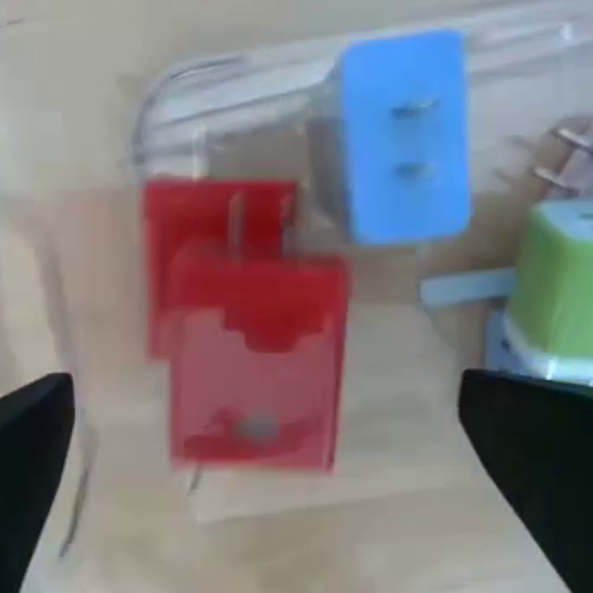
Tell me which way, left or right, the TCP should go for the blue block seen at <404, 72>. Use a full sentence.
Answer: To center on the blue block seen at <404, 72>, the arm must translate right.
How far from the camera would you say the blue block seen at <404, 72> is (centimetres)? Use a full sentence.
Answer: The z-distance from the camera to the blue block seen at <404, 72> is 12.3 centimeters.
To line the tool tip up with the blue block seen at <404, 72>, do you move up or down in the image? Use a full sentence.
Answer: Seen from the hand camera, aiming at the blue block seen at <404, 72> calls for a shift up.
